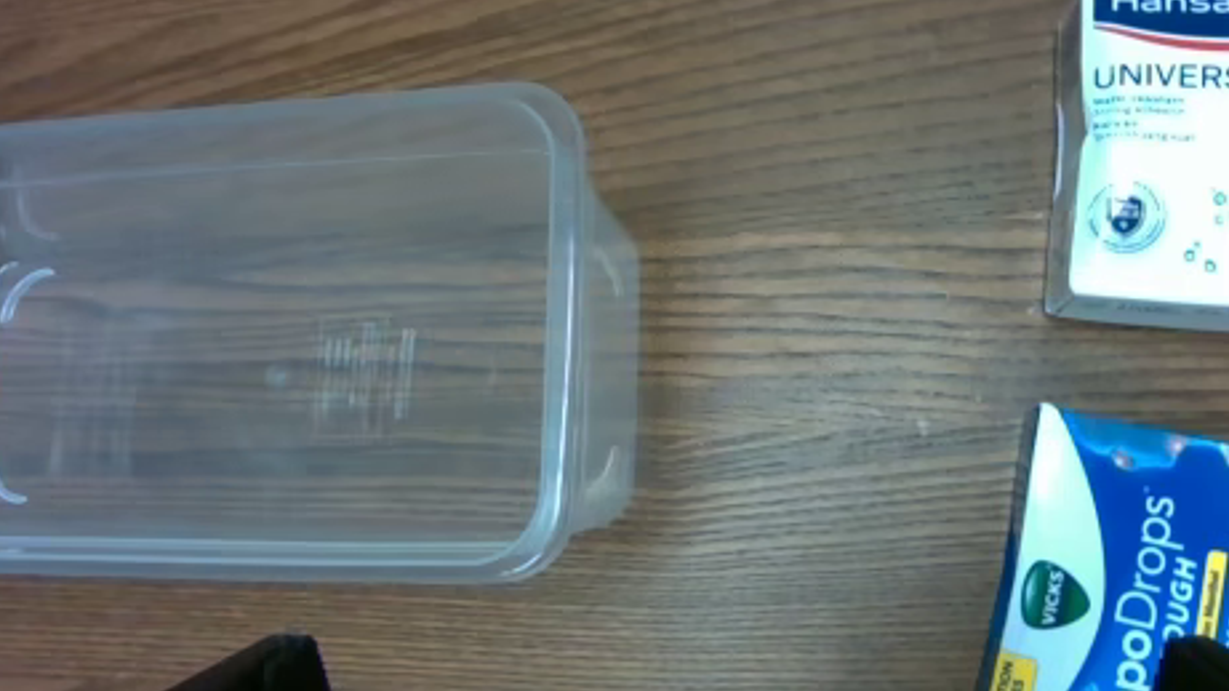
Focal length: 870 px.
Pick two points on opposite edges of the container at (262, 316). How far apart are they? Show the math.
Actual span: about 13.6 cm
Edges: (258, 105), (258, 577)
Span in pixels = 577 - 105 = 472 px
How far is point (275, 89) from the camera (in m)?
0.367
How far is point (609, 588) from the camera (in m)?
0.310
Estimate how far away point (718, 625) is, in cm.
30.1
